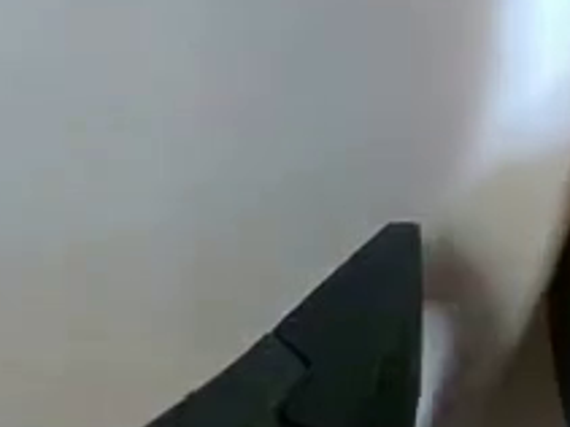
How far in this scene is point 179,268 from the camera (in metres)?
0.119

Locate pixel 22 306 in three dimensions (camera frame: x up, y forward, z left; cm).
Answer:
(-1.2, 12.5, 3.4)

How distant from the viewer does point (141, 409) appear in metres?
0.122

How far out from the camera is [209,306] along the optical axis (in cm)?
11.8

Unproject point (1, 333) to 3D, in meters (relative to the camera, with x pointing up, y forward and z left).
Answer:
(-0.016, 0.126, 0.037)

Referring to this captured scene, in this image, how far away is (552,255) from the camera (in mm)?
97

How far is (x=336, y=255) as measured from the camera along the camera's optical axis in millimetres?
113

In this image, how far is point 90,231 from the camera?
0.122 metres

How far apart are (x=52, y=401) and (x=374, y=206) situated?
0.051 meters

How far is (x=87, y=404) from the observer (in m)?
0.124

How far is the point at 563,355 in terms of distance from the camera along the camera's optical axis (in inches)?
3.68

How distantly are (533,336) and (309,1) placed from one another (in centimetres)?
5.1

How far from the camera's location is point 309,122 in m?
0.112

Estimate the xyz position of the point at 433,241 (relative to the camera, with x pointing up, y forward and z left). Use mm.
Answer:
(-3, 109, -19)

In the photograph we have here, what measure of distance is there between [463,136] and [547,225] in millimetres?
15

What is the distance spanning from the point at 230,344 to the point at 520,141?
4.6cm
